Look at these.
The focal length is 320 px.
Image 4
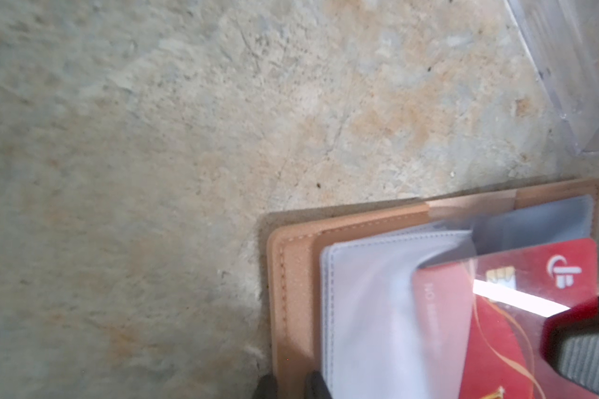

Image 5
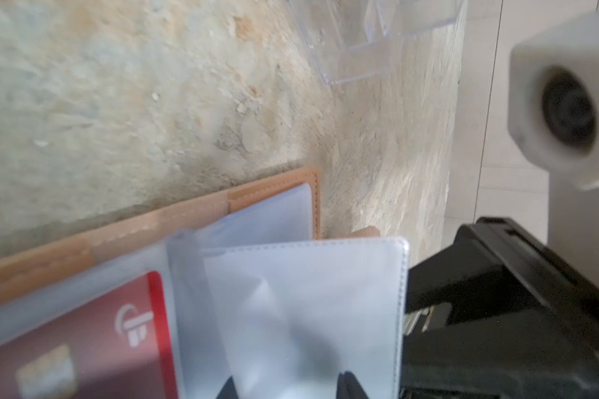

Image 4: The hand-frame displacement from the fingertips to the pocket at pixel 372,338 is 2.9 cm right, 0.3 cm up and 1.6 cm forward.
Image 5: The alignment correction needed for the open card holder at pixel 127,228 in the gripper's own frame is 4.0 cm left and 4.8 cm up.
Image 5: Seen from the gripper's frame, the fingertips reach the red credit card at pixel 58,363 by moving 4.9 cm left, 3.0 cm up and 1.4 cm back.
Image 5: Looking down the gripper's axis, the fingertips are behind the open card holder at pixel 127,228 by 0.7 cm.
